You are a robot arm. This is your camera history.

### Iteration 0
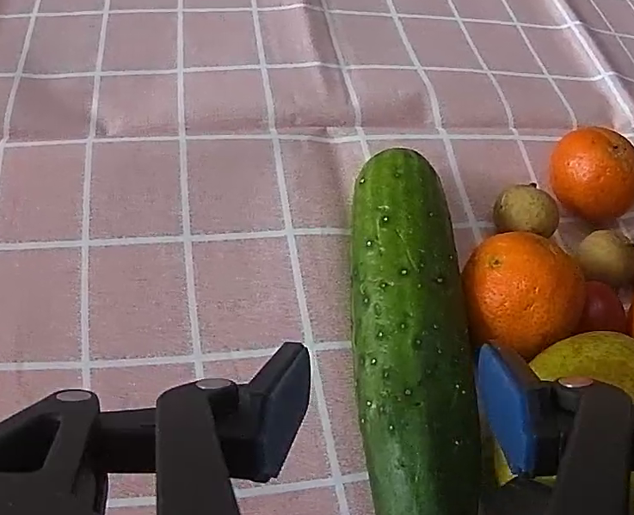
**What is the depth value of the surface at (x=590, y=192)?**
~9.9 inches

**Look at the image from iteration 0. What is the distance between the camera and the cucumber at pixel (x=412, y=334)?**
~7.6 inches


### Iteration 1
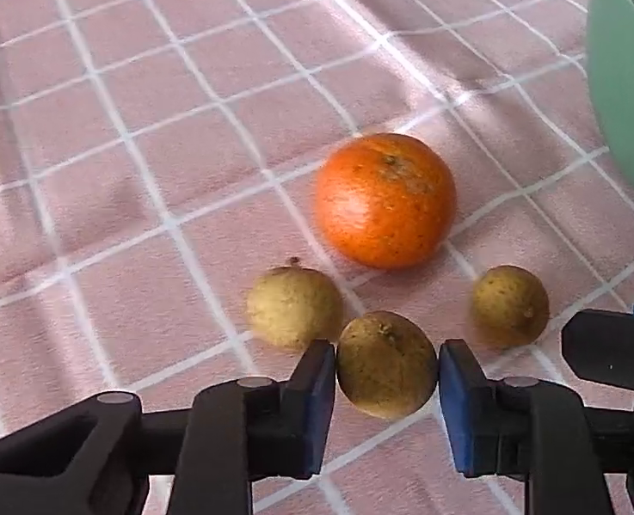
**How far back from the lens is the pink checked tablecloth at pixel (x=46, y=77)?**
~10.0 inches

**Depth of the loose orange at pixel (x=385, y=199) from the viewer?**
~7.2 inches

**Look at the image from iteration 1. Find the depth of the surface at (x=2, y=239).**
~8.1 inches

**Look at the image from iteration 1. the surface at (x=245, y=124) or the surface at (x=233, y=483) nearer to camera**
The surface at (x=233, y=483)

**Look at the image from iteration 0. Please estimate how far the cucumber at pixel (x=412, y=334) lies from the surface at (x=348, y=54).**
~6.6 inches

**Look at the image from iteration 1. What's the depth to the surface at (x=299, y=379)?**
~4.9 inches

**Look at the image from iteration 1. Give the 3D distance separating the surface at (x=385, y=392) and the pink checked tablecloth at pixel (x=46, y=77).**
~7.9 inches

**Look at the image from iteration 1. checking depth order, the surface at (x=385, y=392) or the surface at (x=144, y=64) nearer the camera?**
The surface at (x=385, y=392)

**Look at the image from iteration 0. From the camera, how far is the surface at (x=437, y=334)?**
~7.6 inches

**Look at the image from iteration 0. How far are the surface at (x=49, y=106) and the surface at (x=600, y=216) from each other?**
~9.7 inches

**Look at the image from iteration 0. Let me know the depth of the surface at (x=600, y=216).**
~10.2 inches

